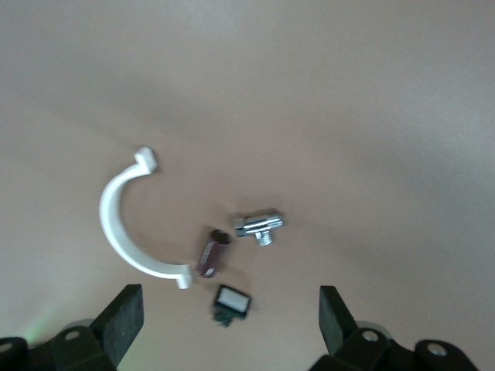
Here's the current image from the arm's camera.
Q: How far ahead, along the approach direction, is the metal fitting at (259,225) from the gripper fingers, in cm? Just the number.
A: 20.2
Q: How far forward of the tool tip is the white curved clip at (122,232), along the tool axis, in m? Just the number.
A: 0.257
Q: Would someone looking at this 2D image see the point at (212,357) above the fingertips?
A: No.
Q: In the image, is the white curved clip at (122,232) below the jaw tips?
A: No.
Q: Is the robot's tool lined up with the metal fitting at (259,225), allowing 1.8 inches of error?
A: Yes.
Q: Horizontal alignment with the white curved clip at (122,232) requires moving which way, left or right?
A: left
